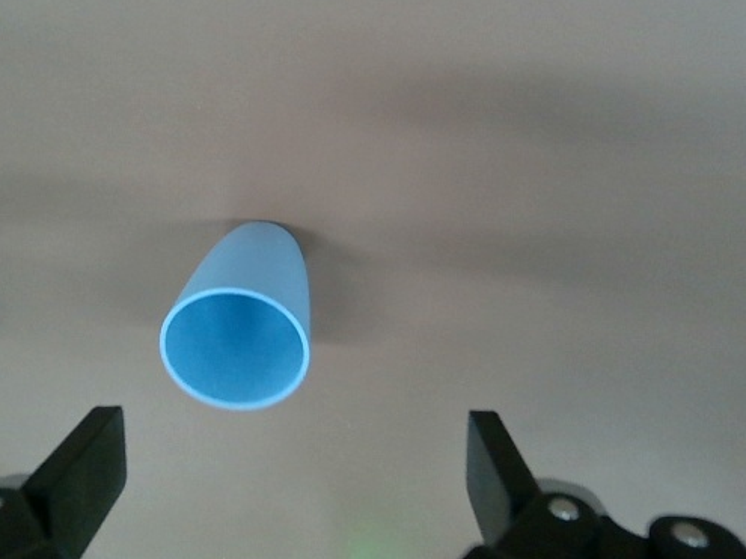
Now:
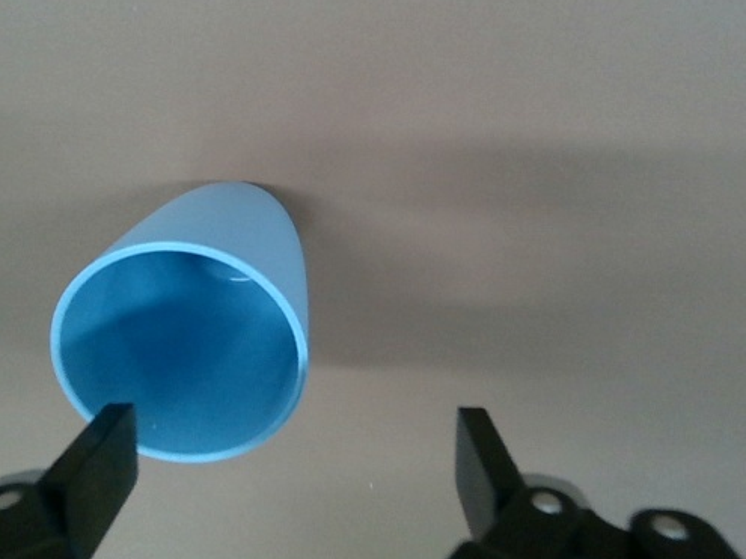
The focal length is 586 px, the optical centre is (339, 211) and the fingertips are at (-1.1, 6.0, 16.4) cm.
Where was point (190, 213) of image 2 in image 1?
[233, 258]
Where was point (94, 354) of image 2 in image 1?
[179, 351]
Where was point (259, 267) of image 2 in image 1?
[285, 303]
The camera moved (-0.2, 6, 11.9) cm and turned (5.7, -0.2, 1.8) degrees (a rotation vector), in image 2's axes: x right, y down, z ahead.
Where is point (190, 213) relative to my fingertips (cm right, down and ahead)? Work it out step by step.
In image 1: (233, 258)
Lens distortion: small
Without the rotation = (233, 258) rotated by (-5.7, 0.2, -1.8) degrees = (236, 321)
Parallax in y = 321 - 213 = 108 px
Pixels from centre = 321 - 211 = 110 px
Depth = (focal length * move down - pixels from centre * move ahead) / parallax = (586 * 6 - 110 * 11.9) / 108 = (3516 - 1309) / 108 = 2207 / 108 = 20.4 cm
Right of the camera = (x - centre x) * depth / focal length = (190 - 339) * 20.4 / 586 = -5.2 cm
Down from the camera = (y - centre y) * depth / focal length = (213 - 211) * 20.4 / 586 = 0.1 cm
Offset = (right, down, depth) - fingertips = (-5.2, 0.1, 20.4) - (-1.1, 6.0, 16.4) = (-4.1, -5.9, 4.0) cm
Would the fingertips close on that exact spot? no
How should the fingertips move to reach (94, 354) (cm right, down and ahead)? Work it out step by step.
In image 1: (179, 351)
Lens distortion: small
Without the rotation = (179, 351) rotated by (-5.7, 0.2, -1.8) degrees = (182, 419)
Parallax in x = 182 - 94 = 88 px
Pixels from centre = 182 - 339 = -157 px
Depth = (focal length * move right - pixels from centre * move ahead) / parallax = (586 * (-0.2) - (-157) * 11.9) / 88 = (-117.2 - (-1868.3)) / 88 = 1751.1 / 88 = 19.9 cm
Right of the camera = (x - centre x) * depth / focal length = (94 - 339) * 19.9 / 586 = -8.3 cm
Down from the camera = (y - centre y) * depth / focal length = (354 - 211) * 19.9 / 586 = 4.9 cm
Offset = (right, down, depth) - fingertips = (-8.3, 4.9, 19.9) - (-1.1, 6.0, 16.4) = (-7.2, -1.1, 3.5) cm
Would the fingertips close on that exact spot? no
